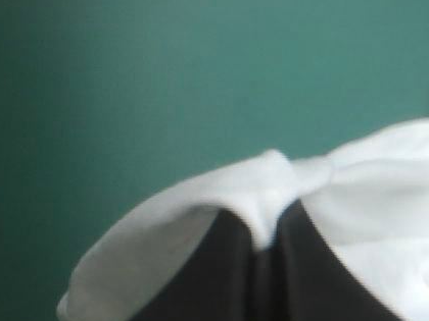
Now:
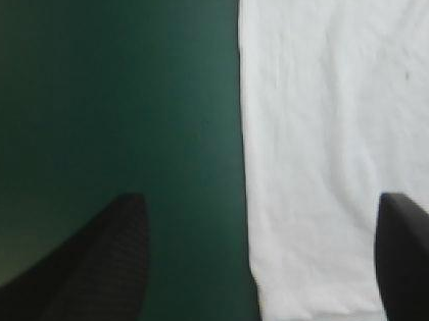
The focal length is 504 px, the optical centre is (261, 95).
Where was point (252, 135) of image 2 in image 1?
out of view
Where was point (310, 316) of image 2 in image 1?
out of view
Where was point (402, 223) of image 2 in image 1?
on the gripper
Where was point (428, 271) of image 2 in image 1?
on the gripper
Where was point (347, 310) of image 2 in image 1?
out of view
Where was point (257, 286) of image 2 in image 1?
out of view
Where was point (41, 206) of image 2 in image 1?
out of view
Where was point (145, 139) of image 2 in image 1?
out of view
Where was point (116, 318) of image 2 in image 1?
on the gripper
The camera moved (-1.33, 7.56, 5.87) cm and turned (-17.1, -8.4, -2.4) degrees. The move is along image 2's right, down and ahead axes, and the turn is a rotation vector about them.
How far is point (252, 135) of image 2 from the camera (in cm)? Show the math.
Match in image 1: out of view, so can't triangulate
Depth ≈ 34.9 cm
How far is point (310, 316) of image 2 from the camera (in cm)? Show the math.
Match in image 1: out of view, so can't triangulate
Depth ≈ 32.2 cm
